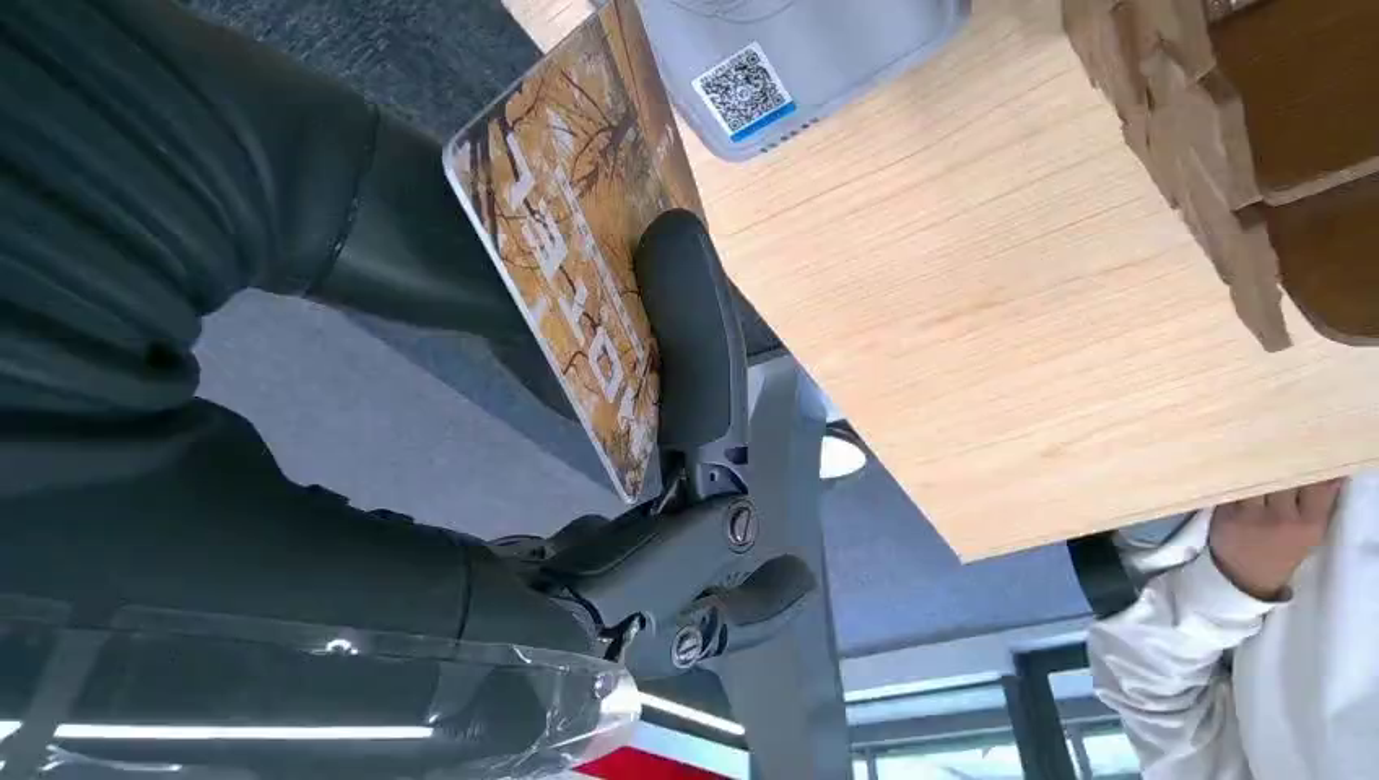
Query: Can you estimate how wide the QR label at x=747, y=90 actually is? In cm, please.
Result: That'd be about 2.1 centimetres.
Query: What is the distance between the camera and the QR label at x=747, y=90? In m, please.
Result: About 0.208 metres from the camera.
